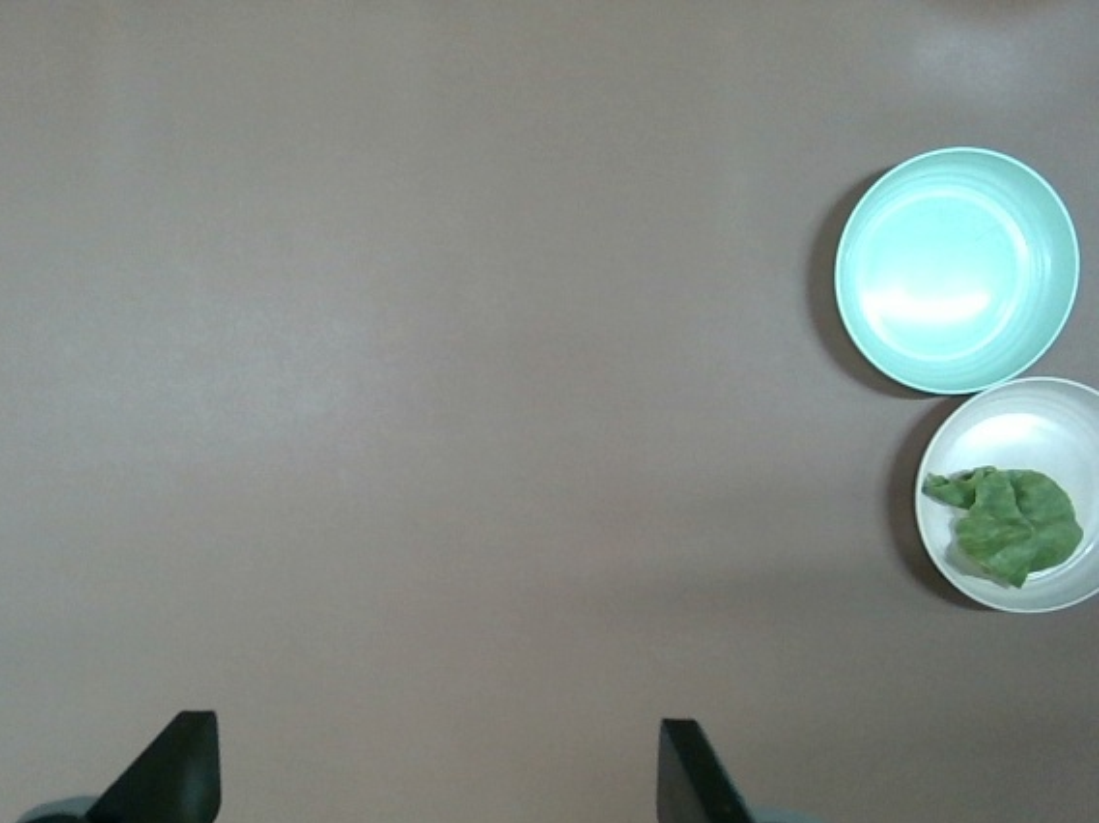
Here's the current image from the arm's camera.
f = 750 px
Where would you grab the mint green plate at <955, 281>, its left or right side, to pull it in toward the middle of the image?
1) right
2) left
2)

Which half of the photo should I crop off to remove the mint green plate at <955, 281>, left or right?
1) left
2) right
2)

